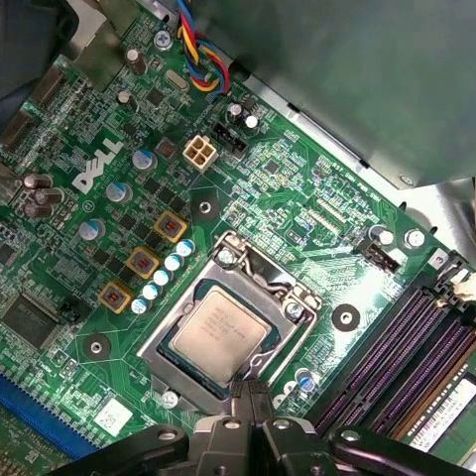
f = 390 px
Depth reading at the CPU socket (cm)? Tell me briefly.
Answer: 16.1 centimeters, roughly.
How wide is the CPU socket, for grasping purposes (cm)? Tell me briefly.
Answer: 5.4 centimeters
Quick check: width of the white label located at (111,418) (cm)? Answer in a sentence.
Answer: I'd put it at 1.2 centimeters.
